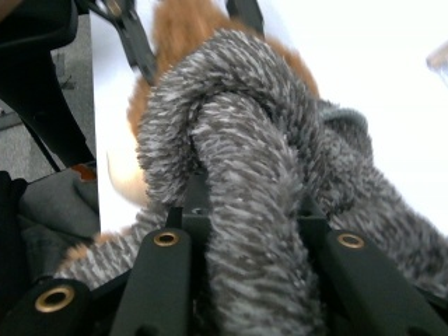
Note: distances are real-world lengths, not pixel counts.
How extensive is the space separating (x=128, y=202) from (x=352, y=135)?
0.187 m

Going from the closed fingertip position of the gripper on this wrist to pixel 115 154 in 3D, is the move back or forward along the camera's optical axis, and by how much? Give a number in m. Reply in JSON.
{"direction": "forward", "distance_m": 0.161}

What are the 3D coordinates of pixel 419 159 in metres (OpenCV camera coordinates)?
(0.145, -0.007, 0.232)

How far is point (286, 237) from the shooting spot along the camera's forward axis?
7.1 cm

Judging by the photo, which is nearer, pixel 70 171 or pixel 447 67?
pixel 447 67

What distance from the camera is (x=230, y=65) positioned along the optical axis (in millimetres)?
88

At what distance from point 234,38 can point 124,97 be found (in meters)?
0.237

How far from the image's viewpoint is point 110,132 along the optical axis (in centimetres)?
28.6

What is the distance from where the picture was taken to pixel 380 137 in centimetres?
24.4

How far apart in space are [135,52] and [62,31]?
8.84 inches

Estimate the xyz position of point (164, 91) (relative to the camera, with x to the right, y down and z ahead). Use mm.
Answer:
(-18, -23, 92)

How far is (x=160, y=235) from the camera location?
2.84 inches

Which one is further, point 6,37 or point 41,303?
point 6,37

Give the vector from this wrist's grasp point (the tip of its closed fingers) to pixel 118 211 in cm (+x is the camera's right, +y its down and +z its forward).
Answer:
(-9.2, 3.0, 13.7)

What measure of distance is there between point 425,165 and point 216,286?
22.2cm

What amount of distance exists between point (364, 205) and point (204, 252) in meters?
0.059

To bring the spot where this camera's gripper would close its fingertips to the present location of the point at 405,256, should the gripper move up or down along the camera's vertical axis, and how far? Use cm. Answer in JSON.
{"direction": "down", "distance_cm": 1.9}

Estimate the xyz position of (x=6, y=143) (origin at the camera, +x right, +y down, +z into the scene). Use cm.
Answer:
(-87.1, -9.8, 117.0)

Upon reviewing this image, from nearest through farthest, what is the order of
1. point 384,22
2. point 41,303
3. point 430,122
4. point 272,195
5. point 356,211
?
point 41,303, point 272,195, point 356,211, point 430,122, point 384,22

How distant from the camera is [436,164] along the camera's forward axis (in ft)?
0.750

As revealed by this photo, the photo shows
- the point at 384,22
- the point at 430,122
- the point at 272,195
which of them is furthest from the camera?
the point at 384,22

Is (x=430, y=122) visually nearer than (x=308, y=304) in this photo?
No

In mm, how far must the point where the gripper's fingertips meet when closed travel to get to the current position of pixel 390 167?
170

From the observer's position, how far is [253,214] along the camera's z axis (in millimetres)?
73

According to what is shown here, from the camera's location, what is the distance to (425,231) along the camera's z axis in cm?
9.3

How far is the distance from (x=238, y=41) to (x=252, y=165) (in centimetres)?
4.0

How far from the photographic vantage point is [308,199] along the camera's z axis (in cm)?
9.0
